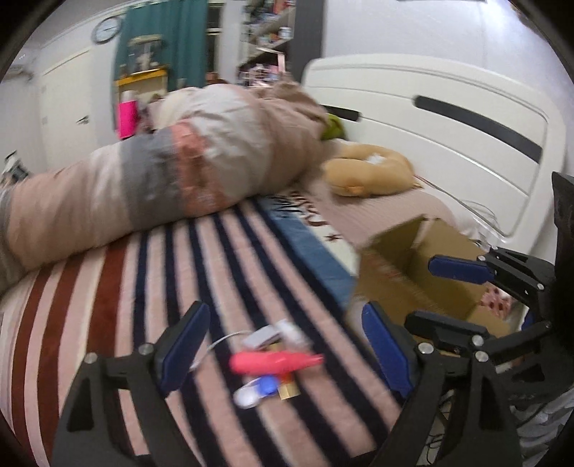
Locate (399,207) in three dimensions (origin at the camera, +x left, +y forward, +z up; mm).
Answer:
(-272, 474, 84)

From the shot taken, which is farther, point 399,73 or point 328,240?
point 399,73

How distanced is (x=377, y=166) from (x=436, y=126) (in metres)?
0.349

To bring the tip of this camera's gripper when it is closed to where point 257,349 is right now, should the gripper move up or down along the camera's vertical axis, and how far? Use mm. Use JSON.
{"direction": "down", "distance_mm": 119}

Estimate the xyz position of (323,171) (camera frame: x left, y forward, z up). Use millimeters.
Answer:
(-110, 616, 208)

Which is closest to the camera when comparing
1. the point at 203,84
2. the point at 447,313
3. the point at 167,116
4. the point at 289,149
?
the point at 447,313

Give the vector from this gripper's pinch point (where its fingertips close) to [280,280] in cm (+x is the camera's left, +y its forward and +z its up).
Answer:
(1.0, 28.9, -3.7)

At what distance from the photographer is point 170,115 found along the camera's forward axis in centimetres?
138.5

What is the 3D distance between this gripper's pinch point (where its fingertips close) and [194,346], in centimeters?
6.1

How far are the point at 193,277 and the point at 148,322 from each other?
0.428 ft

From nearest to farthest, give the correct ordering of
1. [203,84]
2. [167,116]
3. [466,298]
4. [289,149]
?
1. [466,298]
2. [289,149]
3. [167,116]
4. [203,84]

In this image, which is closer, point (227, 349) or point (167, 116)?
point (227, 349)

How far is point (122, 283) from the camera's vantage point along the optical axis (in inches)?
14.58

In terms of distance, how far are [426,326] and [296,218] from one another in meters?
0.518

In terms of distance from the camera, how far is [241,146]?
49.4 centimetres

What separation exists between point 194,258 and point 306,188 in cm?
42.3

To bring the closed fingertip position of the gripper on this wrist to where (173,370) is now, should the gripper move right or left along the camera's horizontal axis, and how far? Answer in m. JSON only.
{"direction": "left", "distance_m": 0.044}

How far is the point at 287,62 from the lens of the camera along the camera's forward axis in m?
1.152

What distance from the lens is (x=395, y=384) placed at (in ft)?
0.220

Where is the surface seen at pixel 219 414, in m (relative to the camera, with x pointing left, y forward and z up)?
(0.086, 0.210, -0.222)

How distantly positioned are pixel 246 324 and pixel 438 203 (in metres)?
0.547

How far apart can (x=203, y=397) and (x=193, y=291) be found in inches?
7.94

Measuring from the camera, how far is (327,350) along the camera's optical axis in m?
0.303

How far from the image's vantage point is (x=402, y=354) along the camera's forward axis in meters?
0.070

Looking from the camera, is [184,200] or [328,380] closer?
[328,380]

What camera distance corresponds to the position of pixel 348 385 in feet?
0.829

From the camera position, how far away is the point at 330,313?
36.1 centimetres
